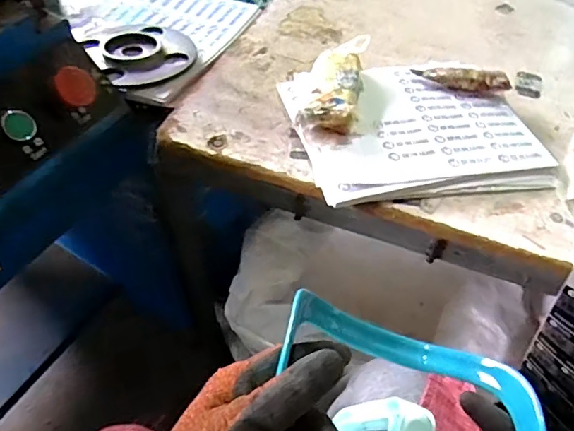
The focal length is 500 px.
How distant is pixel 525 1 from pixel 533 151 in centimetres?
40.4

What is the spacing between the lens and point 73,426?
3.505 ft

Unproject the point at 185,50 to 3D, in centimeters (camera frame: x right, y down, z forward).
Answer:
(-13.0, -21.1, 64.4)

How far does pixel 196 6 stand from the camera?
73.3 cm

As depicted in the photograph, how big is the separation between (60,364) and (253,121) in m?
0.78

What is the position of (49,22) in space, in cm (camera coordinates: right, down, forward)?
(-24.2, -19.7, 51.9)

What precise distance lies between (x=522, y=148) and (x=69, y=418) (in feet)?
3.33

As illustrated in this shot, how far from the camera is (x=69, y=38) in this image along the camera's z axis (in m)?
0.54

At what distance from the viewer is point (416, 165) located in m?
0.51

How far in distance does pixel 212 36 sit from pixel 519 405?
0.57 meters

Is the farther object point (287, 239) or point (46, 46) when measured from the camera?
point (287, 239)

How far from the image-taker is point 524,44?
73.5 centimetres

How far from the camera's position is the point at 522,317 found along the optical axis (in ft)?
2.04

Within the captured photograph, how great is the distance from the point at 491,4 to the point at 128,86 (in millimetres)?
582

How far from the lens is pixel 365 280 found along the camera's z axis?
31.80 inches

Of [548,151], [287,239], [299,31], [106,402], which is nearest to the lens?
[548,151]

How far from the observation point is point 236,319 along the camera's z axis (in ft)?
1.96

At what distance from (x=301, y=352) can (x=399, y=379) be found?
0.18 metres

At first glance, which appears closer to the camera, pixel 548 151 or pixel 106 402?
pixel 548 151

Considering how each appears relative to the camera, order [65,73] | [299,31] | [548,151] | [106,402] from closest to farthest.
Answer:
[65,73] < [548,151] < [299,31] < [106,402]

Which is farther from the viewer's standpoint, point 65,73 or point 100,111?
point 100,111

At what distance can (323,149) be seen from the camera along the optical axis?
1.699 feet

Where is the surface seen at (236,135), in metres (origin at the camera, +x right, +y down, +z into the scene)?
(-0.056, -0.088, 0.552)
